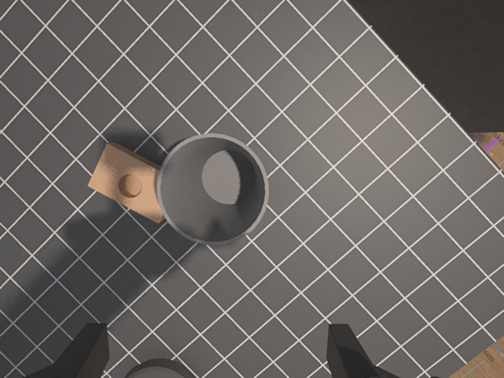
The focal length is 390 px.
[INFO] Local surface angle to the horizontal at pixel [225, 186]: 0°
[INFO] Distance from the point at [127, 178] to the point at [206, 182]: 87 mm
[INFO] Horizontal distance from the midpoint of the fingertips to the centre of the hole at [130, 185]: 138 mm
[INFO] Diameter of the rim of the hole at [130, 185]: 25 mm
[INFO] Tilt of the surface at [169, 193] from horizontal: 82°
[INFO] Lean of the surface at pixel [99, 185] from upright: 90°
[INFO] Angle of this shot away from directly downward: 9°
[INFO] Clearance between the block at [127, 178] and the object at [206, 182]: 15 mm
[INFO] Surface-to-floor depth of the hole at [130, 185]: 18 mm
